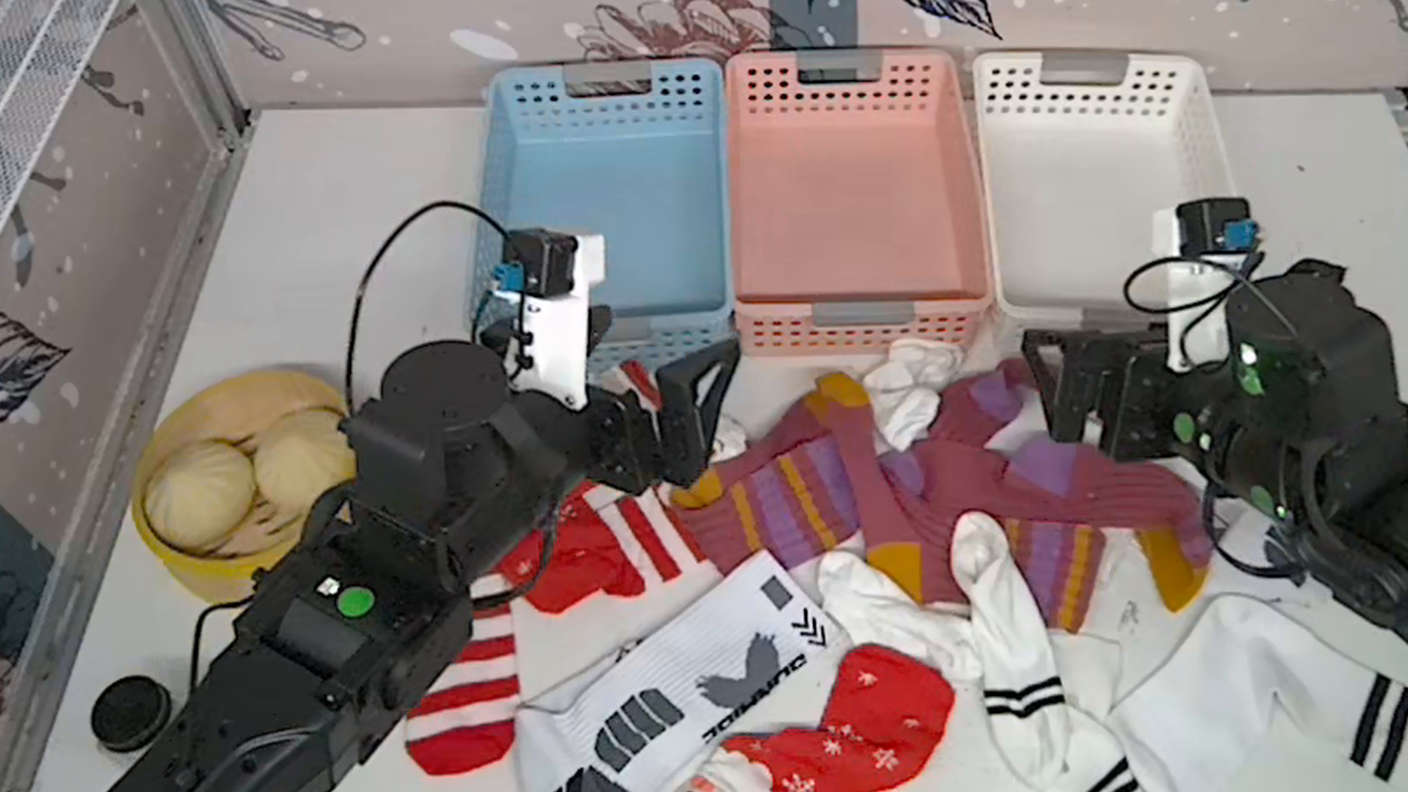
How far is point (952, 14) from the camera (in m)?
1.228
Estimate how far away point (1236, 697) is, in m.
0.860
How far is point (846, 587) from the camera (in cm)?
89.4
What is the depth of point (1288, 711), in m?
0.842
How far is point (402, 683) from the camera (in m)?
0.551
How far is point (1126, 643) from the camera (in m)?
0.887
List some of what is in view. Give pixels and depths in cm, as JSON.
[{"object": "small white ankle sock", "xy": [871, 608], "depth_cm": 88.5}, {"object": "plain white sock", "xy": [1187, 733], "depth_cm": 84.6}, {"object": "white black sport sock", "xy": [597, 761], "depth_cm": 81.2}]
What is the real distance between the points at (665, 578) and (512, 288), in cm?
37.4
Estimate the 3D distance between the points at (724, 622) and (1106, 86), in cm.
61.1
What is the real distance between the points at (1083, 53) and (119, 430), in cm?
91.3
